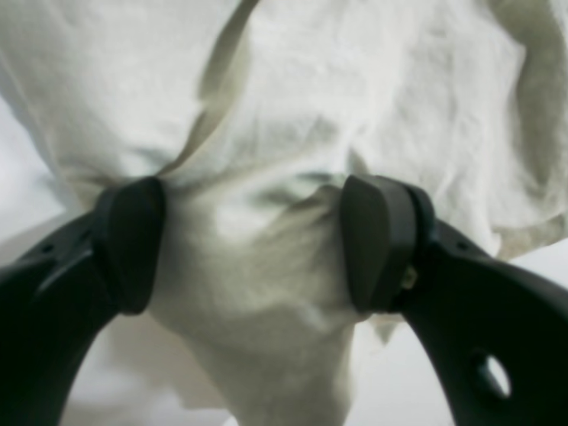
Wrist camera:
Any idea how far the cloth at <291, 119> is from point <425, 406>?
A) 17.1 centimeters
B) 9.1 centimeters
A) 17.1 centimeters

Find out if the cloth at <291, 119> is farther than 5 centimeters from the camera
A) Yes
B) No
A) Yes

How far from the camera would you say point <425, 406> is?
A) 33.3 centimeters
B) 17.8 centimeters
B) 17.8 centimeters

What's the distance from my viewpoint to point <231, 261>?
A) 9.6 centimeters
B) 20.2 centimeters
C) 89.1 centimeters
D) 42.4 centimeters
A) 9.6 centimeters

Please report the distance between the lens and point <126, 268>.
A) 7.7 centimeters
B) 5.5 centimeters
A) 7.7 centimeters

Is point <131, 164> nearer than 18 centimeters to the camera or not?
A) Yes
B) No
A) Yes

